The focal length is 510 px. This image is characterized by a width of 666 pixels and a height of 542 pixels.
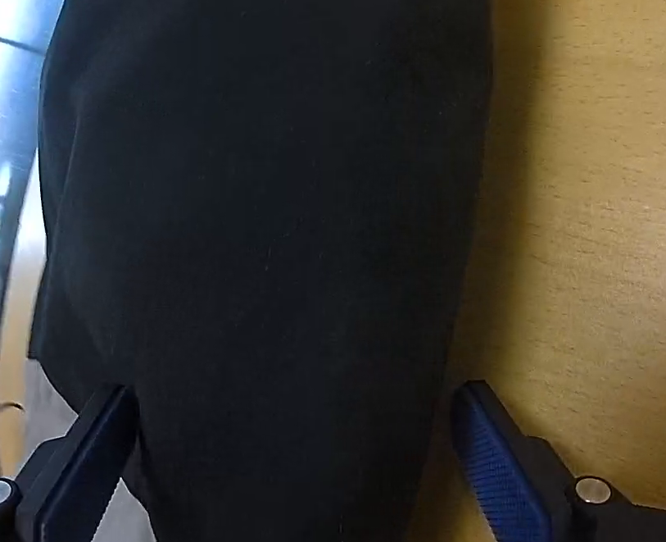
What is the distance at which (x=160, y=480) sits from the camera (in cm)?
10.6

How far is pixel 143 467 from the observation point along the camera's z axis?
0.109m

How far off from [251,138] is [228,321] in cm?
3.7

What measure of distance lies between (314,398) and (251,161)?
48mm

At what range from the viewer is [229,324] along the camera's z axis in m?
0.099

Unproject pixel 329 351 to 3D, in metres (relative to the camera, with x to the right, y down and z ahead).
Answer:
(-0.001, 0.015, 0.096)

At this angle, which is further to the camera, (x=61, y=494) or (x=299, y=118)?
(x=299, y=118)

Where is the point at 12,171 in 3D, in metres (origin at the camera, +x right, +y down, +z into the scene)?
(-1.228, -0.377, 1.639)

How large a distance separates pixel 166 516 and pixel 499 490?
0.251 feet

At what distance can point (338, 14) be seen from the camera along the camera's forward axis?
93 mm

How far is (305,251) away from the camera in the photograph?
3.80 inches

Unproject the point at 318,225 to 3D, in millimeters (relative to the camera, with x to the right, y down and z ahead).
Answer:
(-3, -9, 96)

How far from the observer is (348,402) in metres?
0.096

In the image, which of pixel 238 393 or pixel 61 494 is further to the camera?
pixel 238 393

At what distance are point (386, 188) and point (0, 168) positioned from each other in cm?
200.6

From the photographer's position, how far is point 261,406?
0.098m

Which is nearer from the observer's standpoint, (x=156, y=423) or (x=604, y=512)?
(x=604, y=512)

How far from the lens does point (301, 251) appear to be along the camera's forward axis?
3.80 inches

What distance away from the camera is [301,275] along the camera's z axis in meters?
0.097

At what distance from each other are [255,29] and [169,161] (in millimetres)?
33

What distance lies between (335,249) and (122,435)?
0.208 feet
